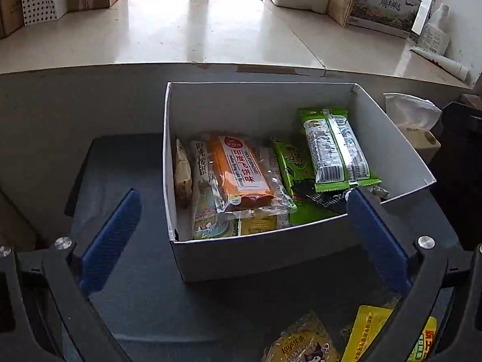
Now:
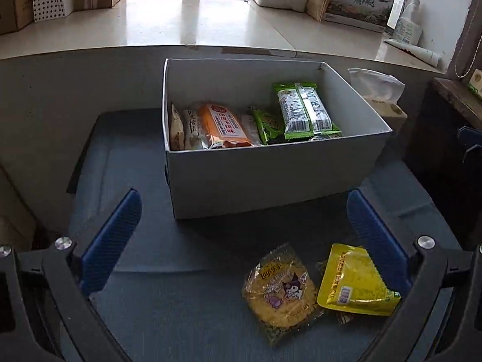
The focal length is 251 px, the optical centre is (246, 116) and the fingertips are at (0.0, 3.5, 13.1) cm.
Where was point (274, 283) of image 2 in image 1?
[295, 357]
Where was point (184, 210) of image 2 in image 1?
[194, 272]
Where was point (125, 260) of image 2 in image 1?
[128, 327]
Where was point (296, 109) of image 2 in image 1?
[328, 150]
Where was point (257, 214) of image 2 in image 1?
[277, 273]
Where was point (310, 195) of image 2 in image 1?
[337, 251]
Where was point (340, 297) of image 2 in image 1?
out of view
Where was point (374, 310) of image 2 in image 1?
out of view
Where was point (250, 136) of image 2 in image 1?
[272, 182]
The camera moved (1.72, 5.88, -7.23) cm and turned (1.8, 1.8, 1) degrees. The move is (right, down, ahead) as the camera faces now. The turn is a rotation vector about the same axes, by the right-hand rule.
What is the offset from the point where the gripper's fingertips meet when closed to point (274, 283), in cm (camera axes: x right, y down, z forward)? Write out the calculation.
In image 1: (295, 357)
Lens distortion: too large to triangulate
Depth ≈ 21.8 cm
Right of the camera ≈ 2.9 cm
Down from the camera ≈ 17.4 cm
Offset = (right, down, depth) - fingertips = (2.9, 17.4, 21.8) - (0.0, 3.5, 13.1) = (2.9, 13.9, 8.7) cm
Would closing now pinch that exact spot? no
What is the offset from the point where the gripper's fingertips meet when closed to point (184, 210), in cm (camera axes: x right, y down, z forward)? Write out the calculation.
In image 1: (194, 272)
Lens distortion: too large to triangulate
Depth ≈ 27.9 cm
Right of the camera ≈ -7.4 cm
Down from the camera ≈ 11.2 cm
Offset = (right, down, depth) - fingertips = (-7.4, 11.2, 27.9) - (0.0, 3.5, 13.1) = (-7.4, 7.7, 14.8) cm
Would closing now pinch that exact spot? no
